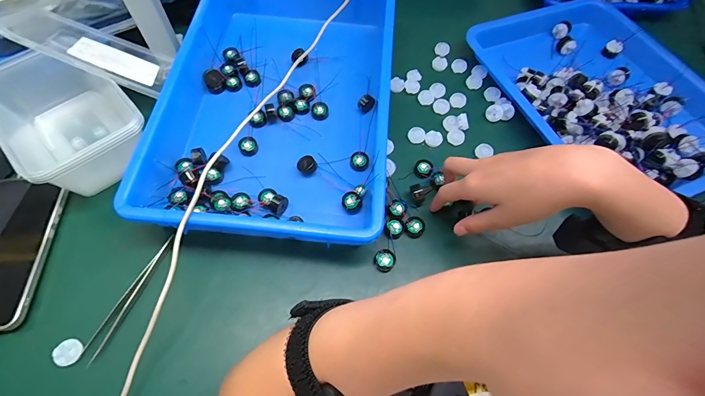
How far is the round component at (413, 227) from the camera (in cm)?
37.6
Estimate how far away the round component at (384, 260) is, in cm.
35.6
